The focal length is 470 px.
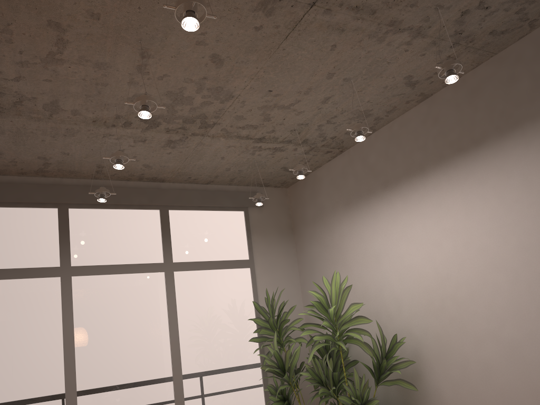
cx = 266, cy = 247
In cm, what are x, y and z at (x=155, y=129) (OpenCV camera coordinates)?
(-92, -98, 386)

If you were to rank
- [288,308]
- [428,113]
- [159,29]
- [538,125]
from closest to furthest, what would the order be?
1. [159,29]
2. [538,125]
3. [428,113]
4. [288,308]

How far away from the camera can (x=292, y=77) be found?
10.8ft

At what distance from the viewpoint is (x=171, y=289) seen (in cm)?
496

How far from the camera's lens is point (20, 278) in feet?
14.2

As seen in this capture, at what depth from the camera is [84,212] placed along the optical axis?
4.72 metres

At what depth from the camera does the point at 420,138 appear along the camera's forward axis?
13.0 feet

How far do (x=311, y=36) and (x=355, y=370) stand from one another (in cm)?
254

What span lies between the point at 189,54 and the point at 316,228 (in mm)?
2883

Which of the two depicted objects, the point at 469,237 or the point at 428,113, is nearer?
the point at 469,237

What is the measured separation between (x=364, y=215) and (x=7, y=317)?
3483 mm

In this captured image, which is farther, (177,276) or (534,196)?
(177,276)

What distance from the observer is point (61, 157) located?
4.21 metres

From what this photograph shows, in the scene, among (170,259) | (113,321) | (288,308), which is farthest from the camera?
(288,308)

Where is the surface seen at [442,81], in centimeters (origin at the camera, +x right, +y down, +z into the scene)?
(136, -129, 362)

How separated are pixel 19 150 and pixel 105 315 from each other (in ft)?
5.62

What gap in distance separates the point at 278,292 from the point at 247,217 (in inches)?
38.4

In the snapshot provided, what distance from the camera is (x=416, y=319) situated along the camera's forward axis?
4.05m

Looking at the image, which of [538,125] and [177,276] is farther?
[177,276]

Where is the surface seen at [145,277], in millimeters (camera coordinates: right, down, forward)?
(-1265, 308, 4872)

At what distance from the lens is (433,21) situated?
2853mm

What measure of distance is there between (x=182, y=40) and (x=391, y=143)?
2.25 m

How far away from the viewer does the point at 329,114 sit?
13.0 feet
